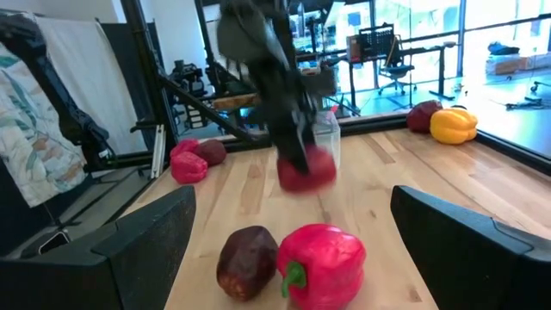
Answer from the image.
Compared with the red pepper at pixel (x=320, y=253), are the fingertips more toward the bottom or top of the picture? Top
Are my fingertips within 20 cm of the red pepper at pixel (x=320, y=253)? Yes
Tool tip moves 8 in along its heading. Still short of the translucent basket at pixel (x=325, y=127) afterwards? Yes
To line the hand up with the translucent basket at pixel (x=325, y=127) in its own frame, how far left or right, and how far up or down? 3.3 in right, then 3.2 in down
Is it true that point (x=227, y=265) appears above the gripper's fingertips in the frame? No
